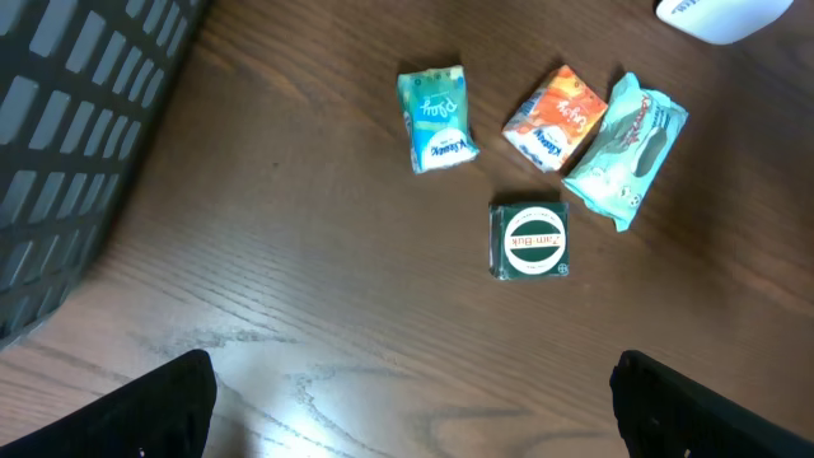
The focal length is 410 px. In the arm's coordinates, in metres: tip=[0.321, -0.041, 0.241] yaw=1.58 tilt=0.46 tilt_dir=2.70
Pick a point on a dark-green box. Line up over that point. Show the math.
Dark-green box: at (529, 241)
Where the gripper would land: (345, 257)
Offset right in the image: about 0.149 m
Offset up in the image: about 0.014 m
Image right, in the arm's axes = (cos(yaw), sin(yaw)) = (cos(1.58), sin(1.58)) = (-0.009, 1.000)
Image up, in the arm's axes = (-sin(yaw), cos(yaw)) = (-1.000, -0.009)
Move = offset right * image right + offset up * image up = 0.149 * (-0.009, 1.000) + 0.014 * (-1.000, -0.009) = (-0.015, 0.149) m
Target = tip + move = (0.321, -0.041) + (-0.015, 0.149) = (0.306, 0.108) m
Distance to move = sqrt((-0.015)^2 + 0.149^2) = 0.150 m
Lined up to begin with (within 0.02 m)? 0.150 >= 0.02, so no
